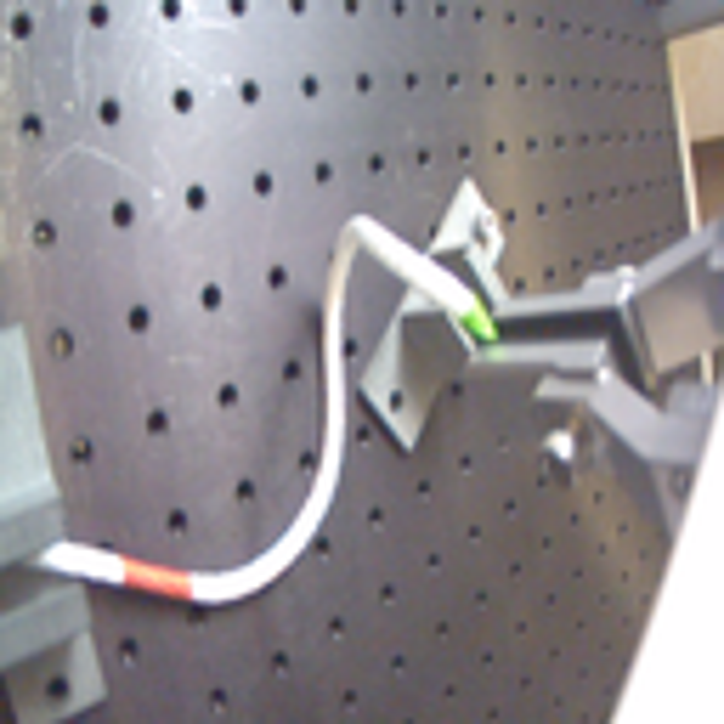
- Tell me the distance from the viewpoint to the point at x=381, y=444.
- 9.0 in
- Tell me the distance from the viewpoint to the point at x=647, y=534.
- 14.1 in
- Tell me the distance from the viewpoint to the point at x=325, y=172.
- 8.9 in
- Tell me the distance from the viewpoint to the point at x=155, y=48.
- 6.8 in
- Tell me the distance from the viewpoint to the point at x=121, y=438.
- 6.7 in
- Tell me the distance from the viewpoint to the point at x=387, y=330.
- 9.0 in
